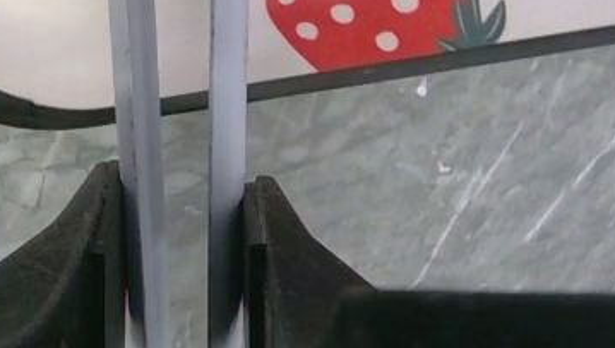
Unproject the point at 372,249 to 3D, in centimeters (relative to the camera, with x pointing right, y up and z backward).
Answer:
(2.2, -2.6, -27.6)

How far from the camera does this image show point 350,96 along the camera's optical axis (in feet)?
0.780

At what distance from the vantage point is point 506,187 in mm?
295

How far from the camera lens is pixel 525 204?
30.5 centimetres

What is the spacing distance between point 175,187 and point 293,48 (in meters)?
0.056

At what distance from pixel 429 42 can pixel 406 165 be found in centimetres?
5.3

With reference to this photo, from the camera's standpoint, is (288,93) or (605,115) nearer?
(288,93)

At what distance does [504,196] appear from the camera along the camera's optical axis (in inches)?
11.66

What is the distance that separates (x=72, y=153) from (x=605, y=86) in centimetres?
20.2

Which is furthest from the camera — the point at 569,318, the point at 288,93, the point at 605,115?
the point at 605,115

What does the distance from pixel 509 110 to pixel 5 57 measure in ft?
0.586

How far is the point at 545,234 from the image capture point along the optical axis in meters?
0.321

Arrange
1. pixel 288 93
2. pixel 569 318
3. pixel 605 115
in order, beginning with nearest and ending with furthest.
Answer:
pixel 569 318 < pixel 288 93 < pixel 605 115

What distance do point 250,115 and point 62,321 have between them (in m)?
0.150

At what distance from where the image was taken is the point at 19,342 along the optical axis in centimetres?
6.5

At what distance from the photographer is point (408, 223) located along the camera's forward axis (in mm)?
279

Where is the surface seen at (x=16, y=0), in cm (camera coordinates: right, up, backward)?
(-7.0, 4.1, -16.8)

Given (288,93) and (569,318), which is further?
(288,93)

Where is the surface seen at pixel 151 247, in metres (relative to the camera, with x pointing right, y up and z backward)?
(-0.029, -0.013, -0.137)

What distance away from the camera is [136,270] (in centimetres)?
12.8

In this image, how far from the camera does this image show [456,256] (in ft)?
0.985
